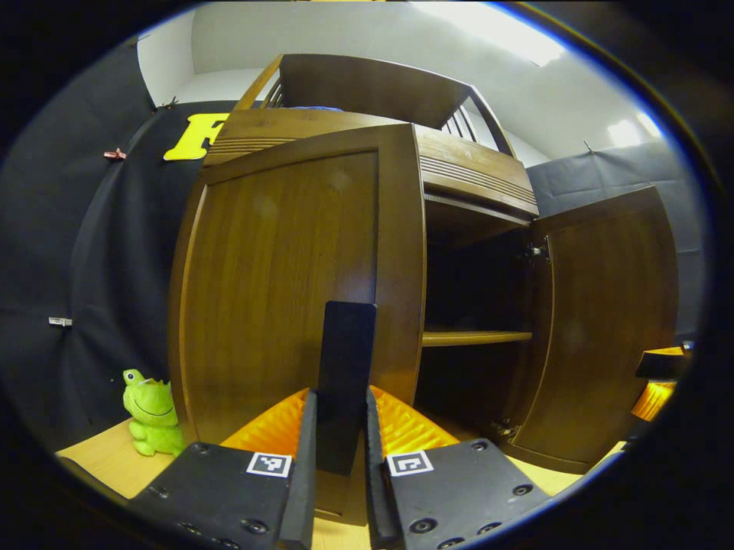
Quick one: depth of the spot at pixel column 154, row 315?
53.0 cm

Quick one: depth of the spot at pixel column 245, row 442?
7.3 cm

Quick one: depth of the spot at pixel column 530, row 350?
35.0 cm

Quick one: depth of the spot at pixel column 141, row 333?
49.6 cm

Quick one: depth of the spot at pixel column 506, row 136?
43.3 cm

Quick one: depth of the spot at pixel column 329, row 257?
17.9 cm

